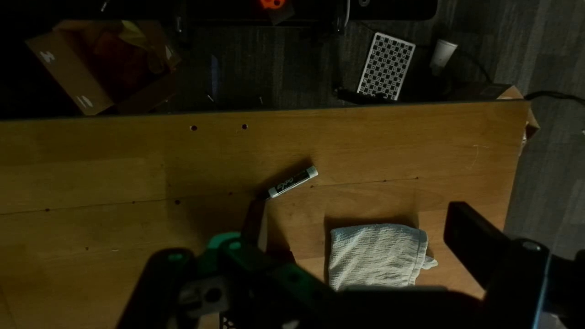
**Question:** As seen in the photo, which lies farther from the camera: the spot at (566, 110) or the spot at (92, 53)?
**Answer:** the spot at (566, 110)

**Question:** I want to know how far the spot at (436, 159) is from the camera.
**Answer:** 0.65 m

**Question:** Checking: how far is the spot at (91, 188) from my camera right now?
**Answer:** 0.54 m

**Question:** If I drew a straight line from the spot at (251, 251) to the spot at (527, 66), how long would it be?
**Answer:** 1.98 m

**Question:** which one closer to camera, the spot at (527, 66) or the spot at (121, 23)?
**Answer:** the spot at (121, 23)

